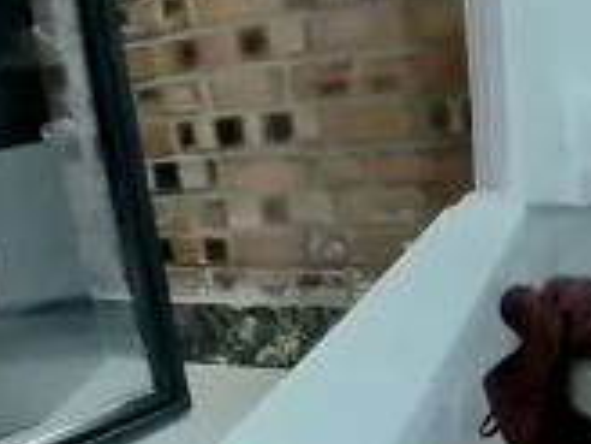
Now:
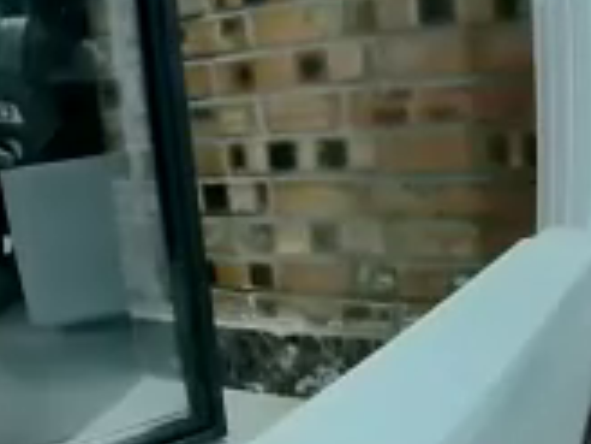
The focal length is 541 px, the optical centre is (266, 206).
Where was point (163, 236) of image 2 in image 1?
[116, 217]
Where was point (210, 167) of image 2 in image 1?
[159, 147]
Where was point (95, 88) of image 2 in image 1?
[40, 73]
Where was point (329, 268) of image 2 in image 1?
[282, 240]
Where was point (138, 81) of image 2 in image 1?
[82, 65]
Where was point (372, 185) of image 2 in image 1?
[319, 157]
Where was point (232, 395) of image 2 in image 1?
[194, 369]
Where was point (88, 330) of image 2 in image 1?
[50, 313]
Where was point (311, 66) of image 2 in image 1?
[253, 42]
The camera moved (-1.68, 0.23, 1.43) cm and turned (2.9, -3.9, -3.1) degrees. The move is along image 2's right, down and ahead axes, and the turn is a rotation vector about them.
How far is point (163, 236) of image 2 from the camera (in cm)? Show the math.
Same point in image 1: (116, 217)
Lens distortion: small
Corrected for the turn = (116, 217) rotated by (-2.9, 3.9, 3.1) degrees = (154, 237)
Parallax in x = 154 - 163 = -9 px, too small to triangulate
Estimated depth ≈ 67.5 cm
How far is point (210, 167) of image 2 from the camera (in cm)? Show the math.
Same point in image 1: (159, 147)
Lens distortion: small
Corrected for the turn = (159, 147) rotated by (-2.9, 3.9, 3.1) degrees = (200, 170)
Parallax in x = 200 - 210 = -10 px
Pixels from centre = 200 - 266 = -66 px
Depth = (focal length · move right - pixels from centre · move ahead) / parallax = (541 · (-1.68) - (-66) · 1.43) / (-10) = (-908.88 - (-94.38)) / (-10) = -814.5 / (-10) = 81.5 cm
